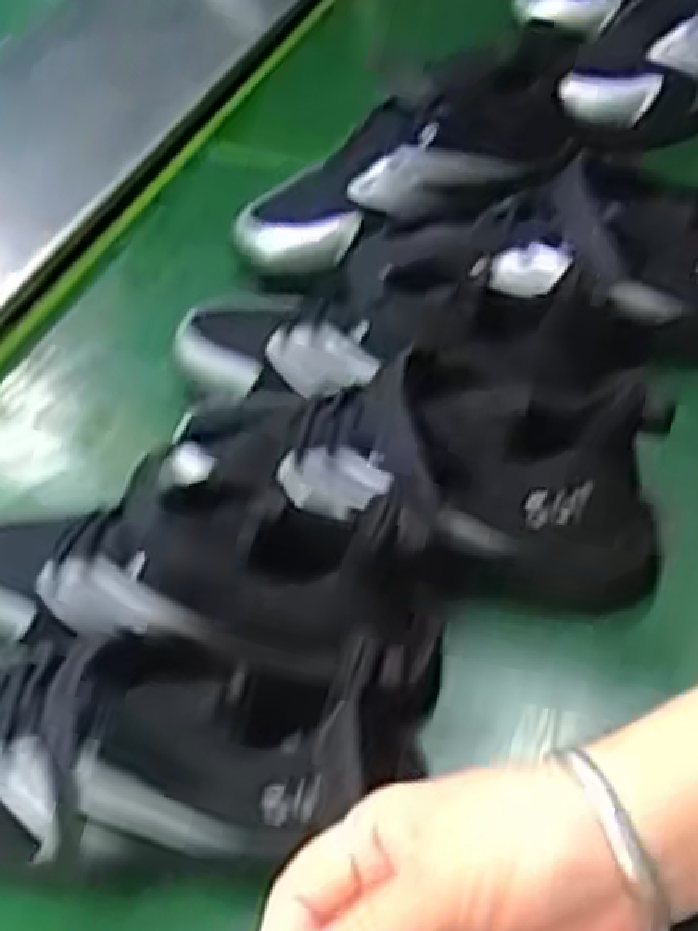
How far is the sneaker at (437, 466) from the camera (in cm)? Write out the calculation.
Edge pixels: (157, 463), (653, 510)
Actual size across the line of sight ≈ 25.8 cm
Apparent size = √((653 - 157)² + (510 - 463)²) = 498 px
Focal length ≈ 1240 px
Depth = focal length · actual size / apparent size = 1240 · 25.8 / 498 = 64.2 cm
